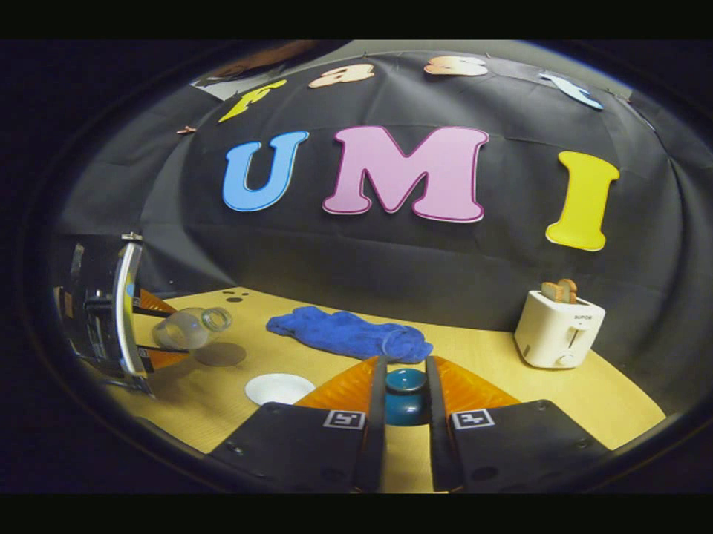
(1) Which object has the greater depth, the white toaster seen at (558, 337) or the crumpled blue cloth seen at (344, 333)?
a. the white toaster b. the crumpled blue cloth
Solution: b.
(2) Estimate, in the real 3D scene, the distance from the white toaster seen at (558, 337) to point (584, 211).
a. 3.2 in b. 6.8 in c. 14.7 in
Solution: c.
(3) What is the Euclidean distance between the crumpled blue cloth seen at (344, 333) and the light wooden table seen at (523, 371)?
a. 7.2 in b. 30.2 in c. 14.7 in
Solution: c.
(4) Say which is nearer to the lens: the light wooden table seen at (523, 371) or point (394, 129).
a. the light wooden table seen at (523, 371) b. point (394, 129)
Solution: a.
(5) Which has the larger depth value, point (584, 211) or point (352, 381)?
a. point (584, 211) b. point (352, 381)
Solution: a.
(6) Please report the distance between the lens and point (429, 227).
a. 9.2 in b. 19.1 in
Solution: b.
